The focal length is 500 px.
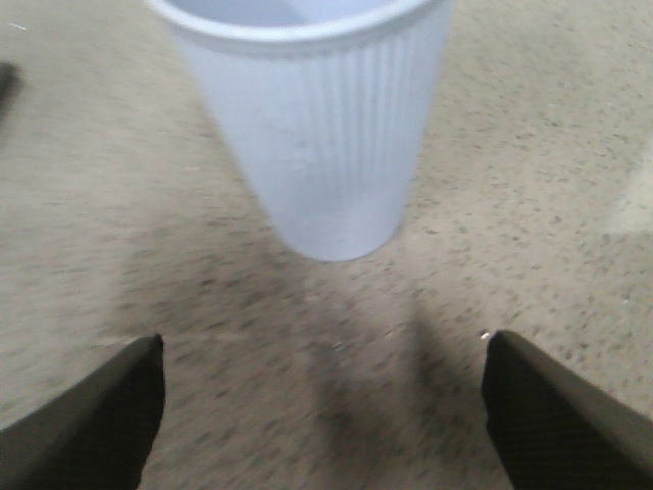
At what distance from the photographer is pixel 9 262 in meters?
0.21

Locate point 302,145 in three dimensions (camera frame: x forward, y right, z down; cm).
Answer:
(13.6, -0.8, -2.4)

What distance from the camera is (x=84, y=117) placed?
0.27 meters

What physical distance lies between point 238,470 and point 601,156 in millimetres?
194

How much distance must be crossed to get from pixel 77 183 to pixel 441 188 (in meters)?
0.17

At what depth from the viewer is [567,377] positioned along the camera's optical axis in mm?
89

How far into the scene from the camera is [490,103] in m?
0.25

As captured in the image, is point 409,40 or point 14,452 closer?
point 14,452

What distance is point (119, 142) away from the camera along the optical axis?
25.4 centimetres

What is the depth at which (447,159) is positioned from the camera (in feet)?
0.74

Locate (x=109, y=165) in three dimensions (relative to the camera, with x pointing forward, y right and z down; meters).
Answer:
(0.244, -0.107, -0.033)

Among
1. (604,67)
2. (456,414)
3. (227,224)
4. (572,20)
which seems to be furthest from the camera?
(572,20)

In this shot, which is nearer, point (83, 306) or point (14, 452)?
point (14, 452)

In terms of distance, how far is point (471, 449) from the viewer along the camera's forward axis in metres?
0.15

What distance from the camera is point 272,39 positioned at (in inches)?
4.20

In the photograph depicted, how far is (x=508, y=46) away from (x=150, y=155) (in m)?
0.20

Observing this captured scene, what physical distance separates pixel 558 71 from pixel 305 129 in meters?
0.19
